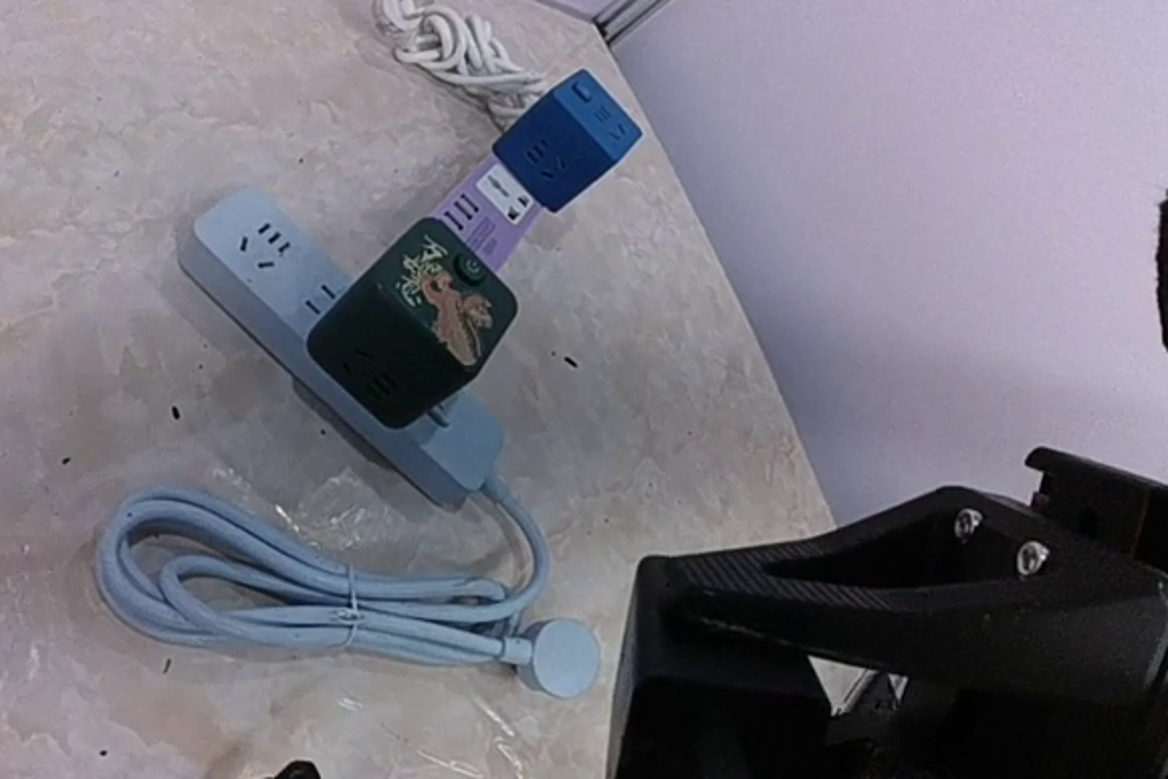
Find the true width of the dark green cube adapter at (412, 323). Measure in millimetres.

approximately 74 mm

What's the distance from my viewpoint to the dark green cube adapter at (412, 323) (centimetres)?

approximately 24.8 cm

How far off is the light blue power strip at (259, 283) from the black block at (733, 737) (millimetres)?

approximately 264 mm

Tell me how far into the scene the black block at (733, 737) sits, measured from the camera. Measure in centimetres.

approximately 8.6 cm

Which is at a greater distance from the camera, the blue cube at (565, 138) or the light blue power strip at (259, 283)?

the blue cube

